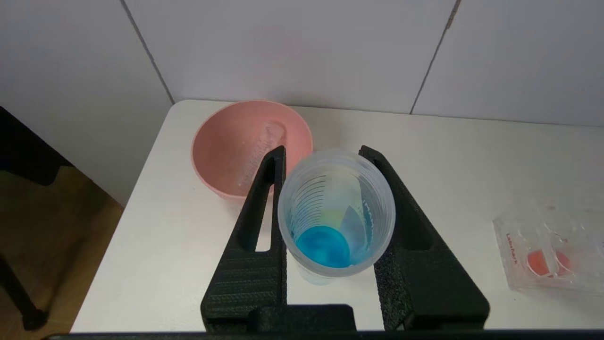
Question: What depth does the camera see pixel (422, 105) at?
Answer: Around 0.47 m.

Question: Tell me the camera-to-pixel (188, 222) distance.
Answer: Around 0.42 m.

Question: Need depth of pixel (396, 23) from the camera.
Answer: Around 0.37 m.

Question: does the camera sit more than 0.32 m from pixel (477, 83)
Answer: Yes.

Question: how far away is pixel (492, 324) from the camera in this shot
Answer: Around 0.34 m.

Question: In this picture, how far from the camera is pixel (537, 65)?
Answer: Around 0.39 m.

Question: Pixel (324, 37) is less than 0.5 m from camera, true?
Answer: Yes.

